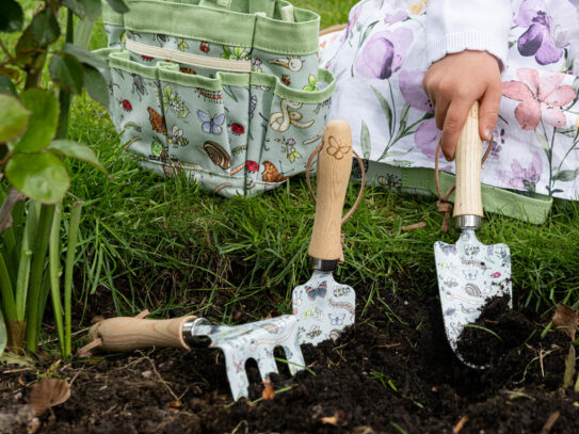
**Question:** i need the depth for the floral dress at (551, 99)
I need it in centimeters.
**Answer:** Maybe 105.0cm.

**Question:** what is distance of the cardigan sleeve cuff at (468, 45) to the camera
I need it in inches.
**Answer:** Roughly 38.7in.

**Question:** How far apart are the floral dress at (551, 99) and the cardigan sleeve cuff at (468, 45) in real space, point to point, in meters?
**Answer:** Best guess: 0.117m.

